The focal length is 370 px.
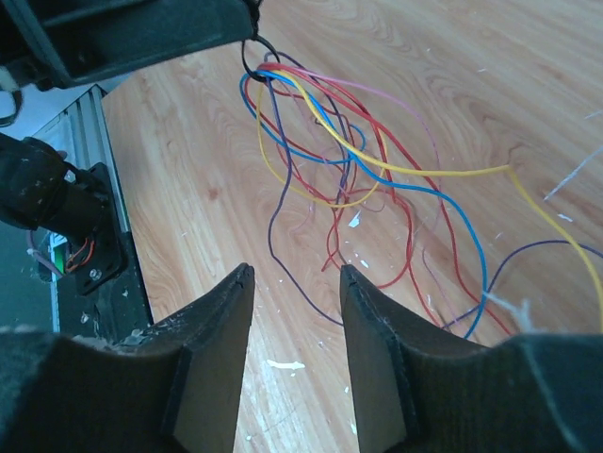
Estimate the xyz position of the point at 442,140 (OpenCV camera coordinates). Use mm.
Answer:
(131, -76, 333)

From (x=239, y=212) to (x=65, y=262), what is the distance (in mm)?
260

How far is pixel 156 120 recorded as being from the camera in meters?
0.529

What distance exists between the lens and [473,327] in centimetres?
25.9

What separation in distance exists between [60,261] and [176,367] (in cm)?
51.4

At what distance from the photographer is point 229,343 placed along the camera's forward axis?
97mm

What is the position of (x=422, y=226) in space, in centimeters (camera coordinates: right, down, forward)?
(10.4, 0.2, 30.6)

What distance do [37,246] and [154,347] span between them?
0.564 metres

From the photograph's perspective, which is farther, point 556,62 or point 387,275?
point 556,62

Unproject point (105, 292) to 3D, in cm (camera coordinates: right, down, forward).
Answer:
(-22.4, 7.8, 42.1)

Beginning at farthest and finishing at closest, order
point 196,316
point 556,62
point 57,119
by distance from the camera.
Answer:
1. point 57,119
2. point 556,62
3. point 196,316

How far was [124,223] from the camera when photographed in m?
0.464

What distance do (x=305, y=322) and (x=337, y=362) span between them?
43mm

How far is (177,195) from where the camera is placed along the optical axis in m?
0.442

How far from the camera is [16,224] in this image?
1.274 feet

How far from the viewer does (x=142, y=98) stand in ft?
1.871

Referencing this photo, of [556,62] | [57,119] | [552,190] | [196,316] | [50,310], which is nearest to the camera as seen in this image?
[196,316]

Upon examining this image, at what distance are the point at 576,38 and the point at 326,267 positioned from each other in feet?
0.988

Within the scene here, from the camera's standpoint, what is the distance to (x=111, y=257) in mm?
433

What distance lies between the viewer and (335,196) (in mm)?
352

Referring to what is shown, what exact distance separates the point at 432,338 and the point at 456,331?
21.6cm

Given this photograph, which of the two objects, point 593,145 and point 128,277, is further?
point 128,277
